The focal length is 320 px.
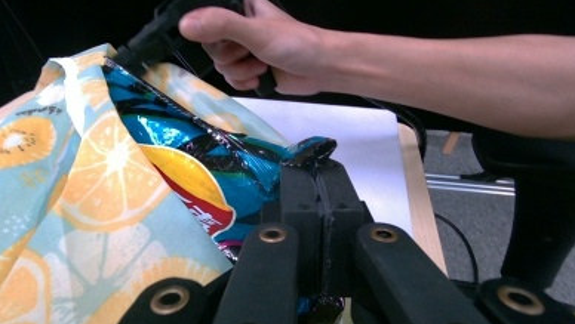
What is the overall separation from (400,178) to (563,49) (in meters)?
0.164

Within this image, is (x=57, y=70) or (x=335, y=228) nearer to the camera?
(x=335, y=228)

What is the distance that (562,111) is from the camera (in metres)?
0.263

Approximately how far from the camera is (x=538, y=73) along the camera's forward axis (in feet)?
0.826

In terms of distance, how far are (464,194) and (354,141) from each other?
1.051 metres

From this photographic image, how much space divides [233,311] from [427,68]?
0.858 feet

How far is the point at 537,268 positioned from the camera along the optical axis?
426 mm

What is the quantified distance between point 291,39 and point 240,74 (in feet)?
0.182

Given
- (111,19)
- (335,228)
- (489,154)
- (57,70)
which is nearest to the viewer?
(335,228)

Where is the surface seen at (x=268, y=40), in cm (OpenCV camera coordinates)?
(-1.4, -9.0, 23.8)

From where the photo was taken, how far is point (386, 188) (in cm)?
32.4

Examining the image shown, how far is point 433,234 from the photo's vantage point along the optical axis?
11.91 inches

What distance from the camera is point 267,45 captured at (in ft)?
0.784

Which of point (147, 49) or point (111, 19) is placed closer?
point (147, 49)

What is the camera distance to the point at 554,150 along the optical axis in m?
0.323

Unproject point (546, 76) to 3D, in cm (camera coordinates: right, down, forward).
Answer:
(19.9, -6.6, 25.2)

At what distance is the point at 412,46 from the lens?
260 millimetres

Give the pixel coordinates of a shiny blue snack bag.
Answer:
(185, 170)
